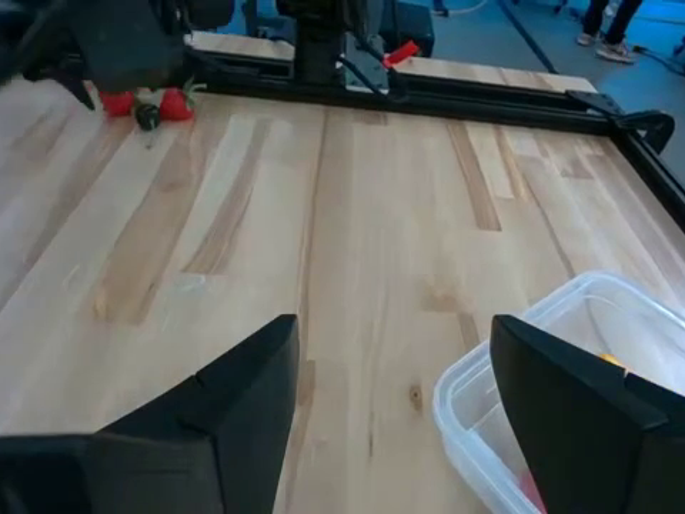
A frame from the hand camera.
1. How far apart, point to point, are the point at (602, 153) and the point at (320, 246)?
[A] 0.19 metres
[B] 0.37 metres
B
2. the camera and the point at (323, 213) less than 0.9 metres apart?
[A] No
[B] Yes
B
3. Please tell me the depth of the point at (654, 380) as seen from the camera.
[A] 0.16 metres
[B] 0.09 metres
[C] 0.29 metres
C
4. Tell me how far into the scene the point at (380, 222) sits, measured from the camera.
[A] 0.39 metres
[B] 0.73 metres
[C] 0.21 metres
A
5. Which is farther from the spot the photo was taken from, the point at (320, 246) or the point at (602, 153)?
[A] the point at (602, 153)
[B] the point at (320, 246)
A
